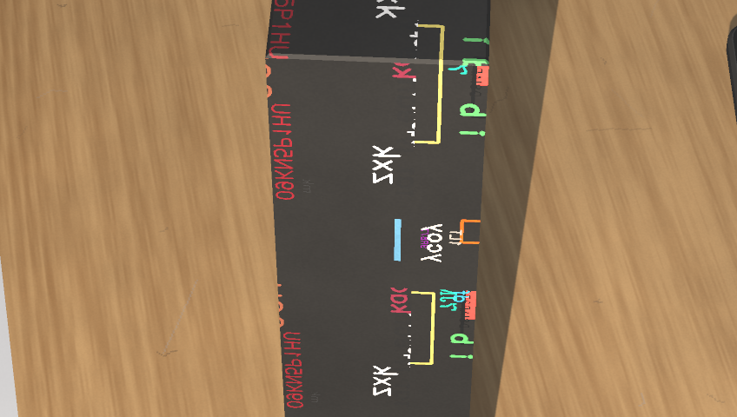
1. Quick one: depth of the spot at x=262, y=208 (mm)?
869
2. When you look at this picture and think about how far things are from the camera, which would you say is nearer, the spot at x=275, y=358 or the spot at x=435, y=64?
spot at x=435, y=64
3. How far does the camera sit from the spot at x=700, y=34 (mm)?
927
